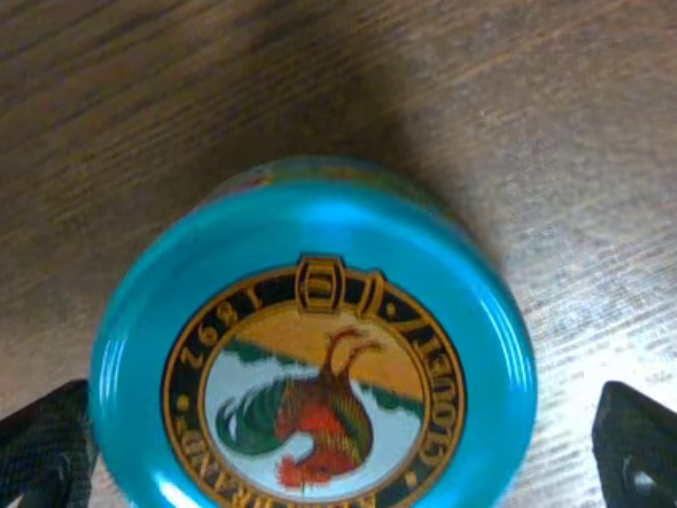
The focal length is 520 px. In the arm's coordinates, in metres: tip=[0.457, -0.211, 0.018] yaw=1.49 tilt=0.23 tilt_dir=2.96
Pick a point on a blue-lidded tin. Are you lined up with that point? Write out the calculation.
Blue-lidded tin: pixel (314, 340)
Where the gripper would land: (346, 408)
Gap right in the picture ≈ -0.005 m
Gap up in the picture ≈ 0.018 m
Picture right, in the arm's axes = (cos(yaw), sin(yaw)) = (cos(1.49), sin(1.49)) = (0.081, 0.997)
Picture up, in the arm's axes = (-sin(yaw), cos(yaw)) = (-0.997, 0.081)
Move = gap right × picture right + gap up × picture up = -0.005 × (0.081, 0.997) + 0.018 × (-0.997, 0.081) = (-0.018, -0.004) m
Goal = tip + move = (0.457, -0.211) + (-0.018, -0.004) = (0.439, -0.215) m
Length of the move = √((-0.018)² + (-0.004)²) = 0.018 m
Lined up (within 0.02 m)? 0.018 < 0.02, so yes
